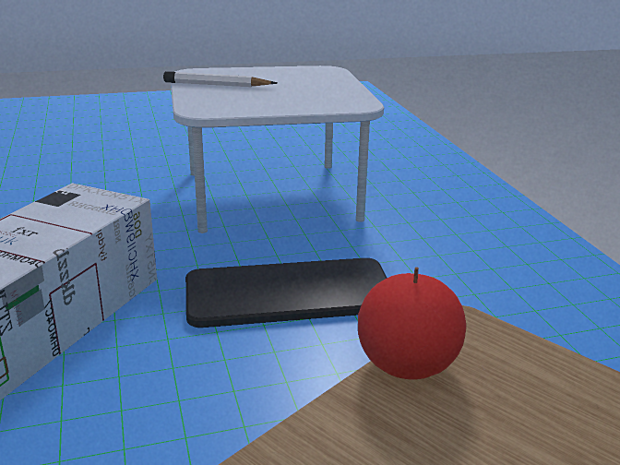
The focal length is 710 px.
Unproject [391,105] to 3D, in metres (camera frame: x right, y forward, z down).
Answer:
(0.118, 1.026, -0.183)

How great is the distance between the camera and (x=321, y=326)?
0.512 meters

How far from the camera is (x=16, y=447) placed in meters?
0.401

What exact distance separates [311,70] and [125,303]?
333 millimetres

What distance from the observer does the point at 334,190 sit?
0.738 metres

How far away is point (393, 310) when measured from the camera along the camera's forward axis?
1.402 feet

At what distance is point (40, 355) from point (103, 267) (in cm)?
7.4

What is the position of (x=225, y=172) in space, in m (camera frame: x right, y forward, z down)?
(-0.091, 0.780, -0.066)

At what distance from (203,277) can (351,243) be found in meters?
0.142

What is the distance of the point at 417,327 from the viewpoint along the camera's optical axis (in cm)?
42.1

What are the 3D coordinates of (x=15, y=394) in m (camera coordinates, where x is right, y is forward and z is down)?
(-0.179, 0.442, 0.098)

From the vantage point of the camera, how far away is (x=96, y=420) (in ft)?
1.383

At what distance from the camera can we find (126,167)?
0.787 meters

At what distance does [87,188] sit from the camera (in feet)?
1.813

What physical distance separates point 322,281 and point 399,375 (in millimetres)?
133

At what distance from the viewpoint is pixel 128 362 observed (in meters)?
0.472
